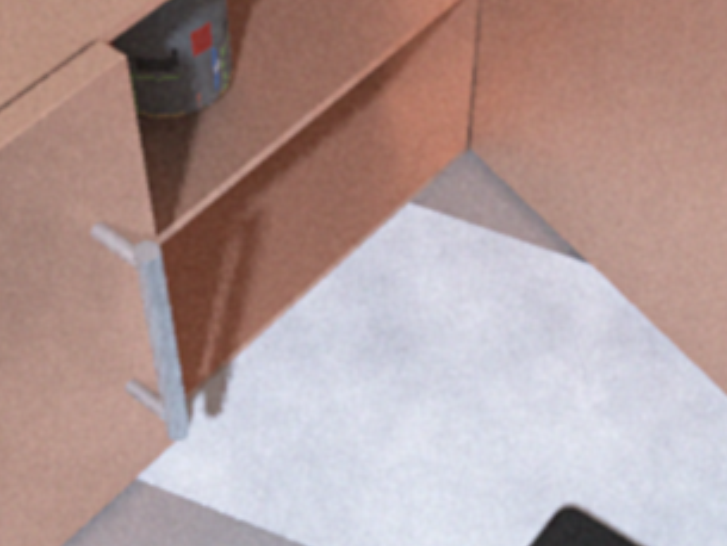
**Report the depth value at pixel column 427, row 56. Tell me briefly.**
Around 897 mm.

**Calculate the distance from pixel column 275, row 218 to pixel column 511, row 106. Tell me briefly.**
~148 mm

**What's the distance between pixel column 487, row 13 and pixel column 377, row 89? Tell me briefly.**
Around 128 mm.

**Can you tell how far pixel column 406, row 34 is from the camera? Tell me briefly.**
It's about 795 mm away.

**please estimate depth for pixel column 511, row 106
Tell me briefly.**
865 mm.

